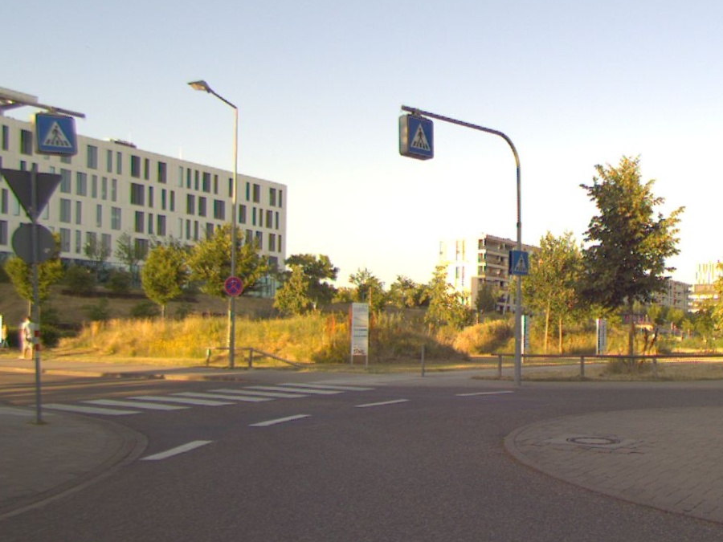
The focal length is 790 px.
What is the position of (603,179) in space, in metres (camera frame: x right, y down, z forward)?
(7.77, -2.88, 24.85)

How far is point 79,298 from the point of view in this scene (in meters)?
78.2

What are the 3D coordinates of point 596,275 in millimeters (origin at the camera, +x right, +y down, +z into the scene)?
(7135, 69, 23368)

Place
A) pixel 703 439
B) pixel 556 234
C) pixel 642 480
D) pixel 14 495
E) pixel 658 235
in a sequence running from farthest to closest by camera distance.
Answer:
pixel 556 234 > pixel 658 235 > pixel 703 439 > pixel 14 495 > pixel 642 480

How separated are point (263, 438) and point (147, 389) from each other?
910 cm

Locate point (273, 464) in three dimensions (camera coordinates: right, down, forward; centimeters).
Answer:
(-96, 209, 899)

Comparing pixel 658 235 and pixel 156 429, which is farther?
pixel 658 235

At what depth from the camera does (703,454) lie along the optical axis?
8.78 m

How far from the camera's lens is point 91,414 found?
47.1ft

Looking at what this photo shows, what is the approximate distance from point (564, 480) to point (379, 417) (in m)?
6.00

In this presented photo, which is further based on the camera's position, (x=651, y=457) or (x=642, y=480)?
(x=651, y=457)

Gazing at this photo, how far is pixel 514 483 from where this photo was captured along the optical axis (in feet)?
24.4

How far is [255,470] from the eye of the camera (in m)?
8.64

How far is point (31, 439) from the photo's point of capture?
1133 cm

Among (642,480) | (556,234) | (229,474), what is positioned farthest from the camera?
(556,234)

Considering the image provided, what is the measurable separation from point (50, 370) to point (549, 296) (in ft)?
81.6

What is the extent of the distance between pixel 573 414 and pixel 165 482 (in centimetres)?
723

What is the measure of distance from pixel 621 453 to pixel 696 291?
63.5m

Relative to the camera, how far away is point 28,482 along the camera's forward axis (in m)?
8.33

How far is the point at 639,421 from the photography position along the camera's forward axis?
465 inches

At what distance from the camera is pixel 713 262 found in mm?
40581

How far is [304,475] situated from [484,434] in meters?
3.42
